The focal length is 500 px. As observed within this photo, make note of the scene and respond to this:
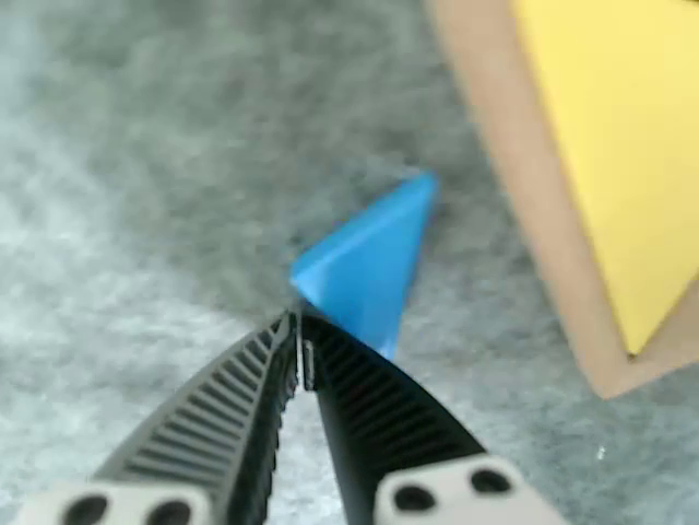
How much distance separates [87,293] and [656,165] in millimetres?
135

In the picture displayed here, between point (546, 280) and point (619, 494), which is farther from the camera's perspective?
point (619, 494)

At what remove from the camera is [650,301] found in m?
0.137

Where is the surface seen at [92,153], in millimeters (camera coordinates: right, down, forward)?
(-49, -21, 99)

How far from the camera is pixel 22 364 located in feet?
0.414

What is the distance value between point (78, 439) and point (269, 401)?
80 millimetres

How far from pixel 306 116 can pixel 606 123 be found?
6.5cm

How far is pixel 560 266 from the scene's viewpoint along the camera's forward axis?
0.419ft

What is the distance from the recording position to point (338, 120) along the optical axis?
0.334 ft

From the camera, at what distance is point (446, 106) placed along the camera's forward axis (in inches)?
4.08

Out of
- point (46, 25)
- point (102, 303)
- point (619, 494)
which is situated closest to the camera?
point (46, 25)

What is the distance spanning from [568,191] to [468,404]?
7.2cm

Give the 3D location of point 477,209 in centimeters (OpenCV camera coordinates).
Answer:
(3.2, -1.2, 11.7)

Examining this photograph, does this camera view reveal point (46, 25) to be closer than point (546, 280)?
Yes

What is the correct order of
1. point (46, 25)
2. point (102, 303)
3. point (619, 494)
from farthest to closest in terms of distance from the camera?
point (619, 494), point (102, 303), point (46, 25)

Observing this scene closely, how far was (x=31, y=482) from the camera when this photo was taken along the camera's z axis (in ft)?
0.502

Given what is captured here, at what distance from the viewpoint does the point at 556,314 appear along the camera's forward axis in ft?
0.448

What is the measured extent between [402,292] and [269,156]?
4.5 centimetres

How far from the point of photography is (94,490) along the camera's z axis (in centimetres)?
7.1

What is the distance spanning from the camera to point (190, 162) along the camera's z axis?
103mm

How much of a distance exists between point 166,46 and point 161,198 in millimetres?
31

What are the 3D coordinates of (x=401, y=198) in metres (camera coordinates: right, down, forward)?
(0.013, -0.013, 0.109)
